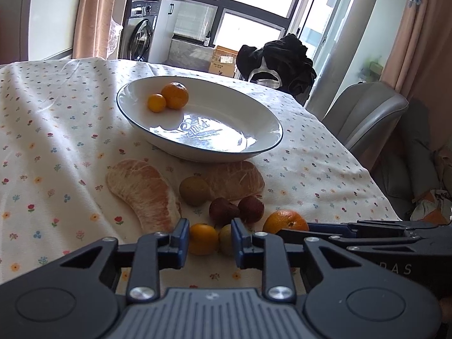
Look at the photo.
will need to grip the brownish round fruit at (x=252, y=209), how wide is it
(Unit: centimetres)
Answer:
2.2 cm.
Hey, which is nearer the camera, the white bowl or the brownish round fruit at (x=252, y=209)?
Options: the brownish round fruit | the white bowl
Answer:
the brownish round fruit
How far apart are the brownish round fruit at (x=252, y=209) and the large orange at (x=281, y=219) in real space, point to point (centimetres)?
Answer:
3.1 cm.
